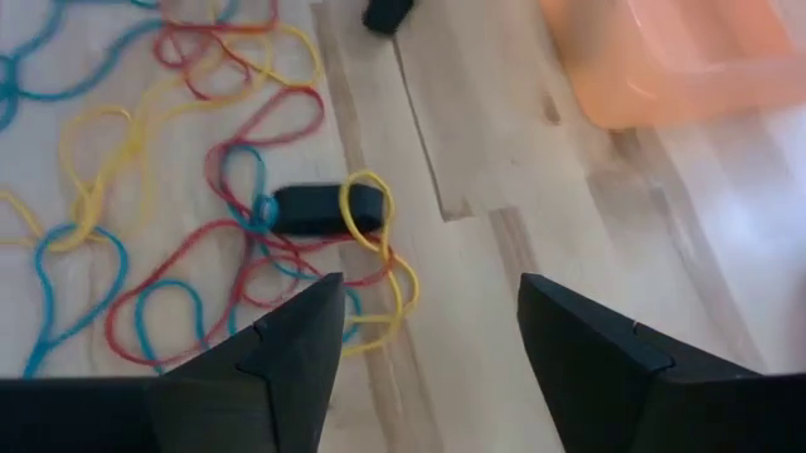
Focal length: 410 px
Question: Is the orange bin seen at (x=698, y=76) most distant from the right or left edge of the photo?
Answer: left

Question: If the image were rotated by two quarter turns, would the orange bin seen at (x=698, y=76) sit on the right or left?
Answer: left

